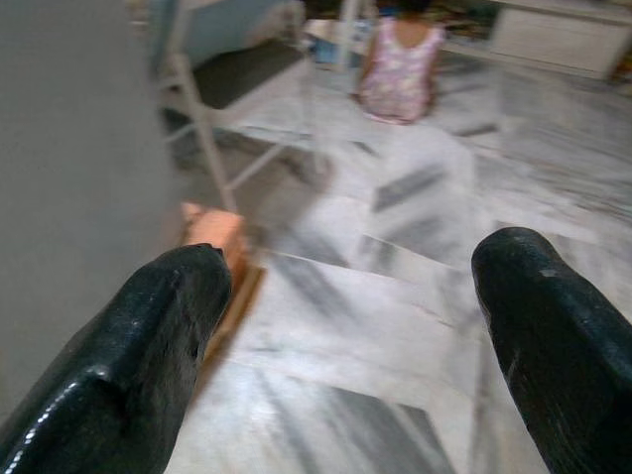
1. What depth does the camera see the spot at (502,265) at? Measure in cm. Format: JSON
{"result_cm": 8.7}
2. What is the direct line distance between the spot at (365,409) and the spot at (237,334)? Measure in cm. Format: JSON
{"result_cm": 32.1}
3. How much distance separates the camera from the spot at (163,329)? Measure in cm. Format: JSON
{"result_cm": 6.6}
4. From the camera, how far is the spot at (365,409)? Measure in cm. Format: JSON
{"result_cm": 82.6}
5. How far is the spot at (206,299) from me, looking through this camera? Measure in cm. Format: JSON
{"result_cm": 8.8}
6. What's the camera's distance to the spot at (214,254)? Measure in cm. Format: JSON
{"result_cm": 9.6}
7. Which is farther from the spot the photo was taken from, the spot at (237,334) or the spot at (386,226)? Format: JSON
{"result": "spot at (386,226)"}
